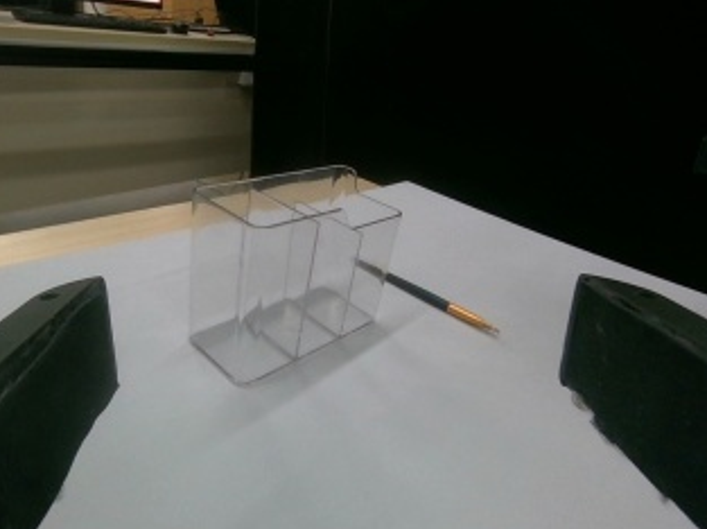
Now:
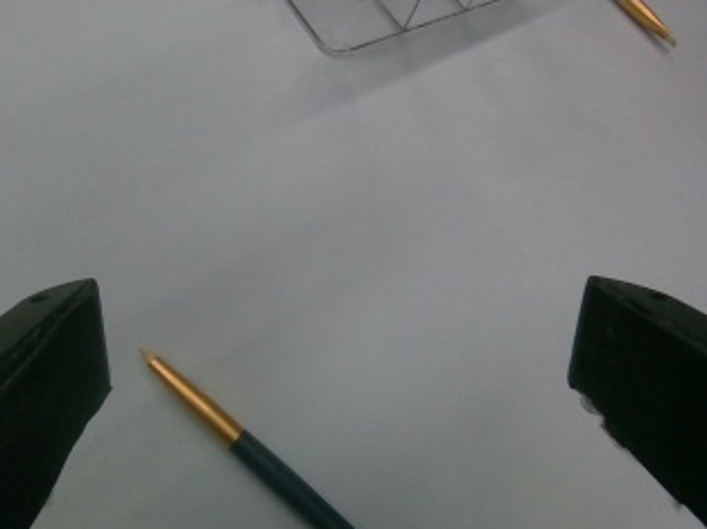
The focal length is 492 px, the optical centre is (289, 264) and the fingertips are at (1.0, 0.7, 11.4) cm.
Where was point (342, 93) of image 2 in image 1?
[255, 412]
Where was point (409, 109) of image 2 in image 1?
[312, 413]
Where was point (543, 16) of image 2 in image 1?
[399, 331]
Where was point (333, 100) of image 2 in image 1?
[248, 418]
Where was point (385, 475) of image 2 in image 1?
out of view
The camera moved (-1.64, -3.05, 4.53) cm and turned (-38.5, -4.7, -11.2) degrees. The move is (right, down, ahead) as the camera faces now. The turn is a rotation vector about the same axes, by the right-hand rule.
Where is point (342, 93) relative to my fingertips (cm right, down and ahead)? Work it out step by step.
Same point in image 1: (255, 412)
Lens distortion: small
Without the rotation = (255, 412) rotated by (38.5, 4.7, 11.2) degrees = (302, 64)
Shift in x = 302 - 342 = -40 px
Pixels from centre = 302 - 289 = 13 px
Depth = (focal length * move right - pixels from centre * move ahead) / shift = (492 * (-1.64) - 13 * 4.53) / (-40) = (-806.88 - 58.89) / (-40) = -865.77 / (-40) = 21.6 cm
Right of the camera = (x - centre x) * depth / focal length = (342 - 289) * 21.6 / 492 = 2.3 cm
Down from the camera = (y - centre y) * depth / focal length = (93 - 264) * 21.6 / 492 = -7.5 cm
Offset = (right, down, depth) - fingertips = (2.3, -7.5, 21.6) - (1.0, 0.7, 11.4) = (1.3, -8.2, 10.2) cm
Between the fingers? no
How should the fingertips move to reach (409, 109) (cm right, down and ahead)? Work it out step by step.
Same point in image 1: (312, 413)
Lens distortion: small
Without the rotation = (312, 413) rotated by (38.5, 4.7, 11.2) degrees = (359, 77)
Shift in x = 359 - 409 = -50 px
Pixels from centre = 359 - 289 = 70 px
Depth = (focal length * move right - pixels from centre * move ahead) / shift = (492 * (-1.64) - 70 * 4.53) / (-50) = (-806.88 - 317.1) / (-50) = -1123.98 / (-50) = 22.5 cm
Right of the camera = (x - centre x) * depth / focal length = (409 - 289) * 22.5 / 492 = 5.5 cm
Down from the camera = (y - centre y) * depth / focal length = (109 - 264) * 22.5 / 492 = -7.1 cm
Offset = (right, down, depth) - fingertips = (5.5, -7.1, 22.5) - (1.0, 0.7, 11.4) = (4.5, -7.8, 11.1) cm
Between the fingers? no
